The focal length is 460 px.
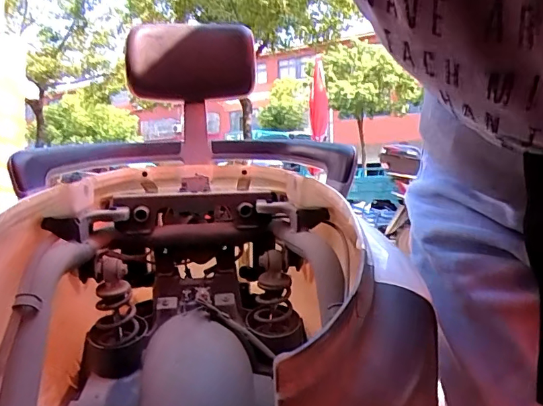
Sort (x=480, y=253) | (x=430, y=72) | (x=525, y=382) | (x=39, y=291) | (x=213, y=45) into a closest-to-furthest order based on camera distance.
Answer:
(x=430, y=72), (x=525, y=382), (x=480, y=253), (x=39, y=291), (x=213, y=45)

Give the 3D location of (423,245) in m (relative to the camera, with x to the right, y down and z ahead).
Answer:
(0.140, 0.039, 0.428)

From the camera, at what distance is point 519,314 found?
1.232ft

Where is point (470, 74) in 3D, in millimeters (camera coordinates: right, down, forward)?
(99, -64, 230)

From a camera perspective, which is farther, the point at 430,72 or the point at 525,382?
the point at 525,382

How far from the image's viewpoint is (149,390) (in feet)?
1.911

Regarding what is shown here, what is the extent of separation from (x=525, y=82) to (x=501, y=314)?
0.756ft

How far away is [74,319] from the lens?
686mm

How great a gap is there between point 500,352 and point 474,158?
0.516 ft

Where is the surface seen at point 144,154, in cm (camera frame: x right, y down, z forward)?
(-20.6, -7.9, 74.7)

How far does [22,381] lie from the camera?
0.431m

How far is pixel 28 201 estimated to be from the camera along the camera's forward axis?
453mm

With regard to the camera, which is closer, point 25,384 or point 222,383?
point 25,384

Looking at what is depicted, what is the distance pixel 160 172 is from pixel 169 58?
7.47 inches

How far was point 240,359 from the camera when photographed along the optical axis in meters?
0.631

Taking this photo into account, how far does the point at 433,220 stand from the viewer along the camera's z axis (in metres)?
0.433

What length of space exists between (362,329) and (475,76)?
0.452 ft

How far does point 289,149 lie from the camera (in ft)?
2.425

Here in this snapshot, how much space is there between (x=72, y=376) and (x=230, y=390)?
0.246 m

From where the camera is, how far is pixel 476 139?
369 mm

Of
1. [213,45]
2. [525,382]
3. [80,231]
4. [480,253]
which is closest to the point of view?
[525,382]

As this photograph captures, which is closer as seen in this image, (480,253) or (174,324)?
(480,253)

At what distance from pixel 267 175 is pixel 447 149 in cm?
39.0
